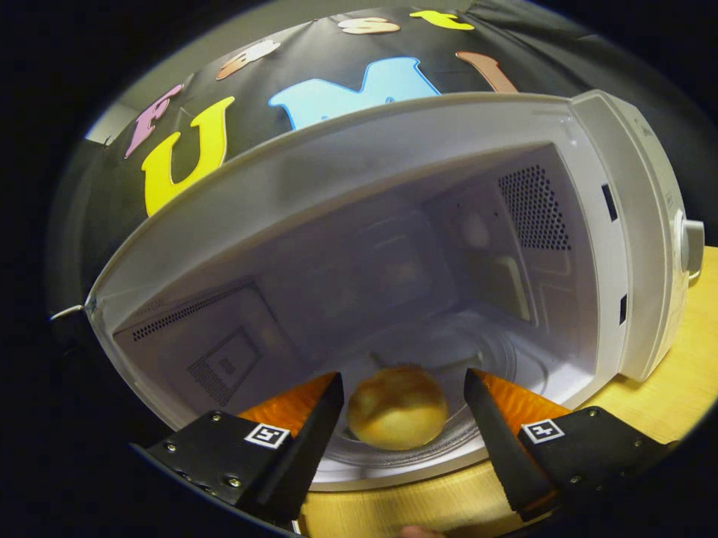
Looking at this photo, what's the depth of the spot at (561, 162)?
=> 0.075 metres
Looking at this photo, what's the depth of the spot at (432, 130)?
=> 0.076 metres
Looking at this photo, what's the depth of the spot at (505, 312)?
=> 0.197 metres
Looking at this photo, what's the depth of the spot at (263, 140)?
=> 0.390 metres
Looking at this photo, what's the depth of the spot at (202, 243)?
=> 0.083 metres
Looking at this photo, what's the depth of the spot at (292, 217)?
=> 0.084 metres
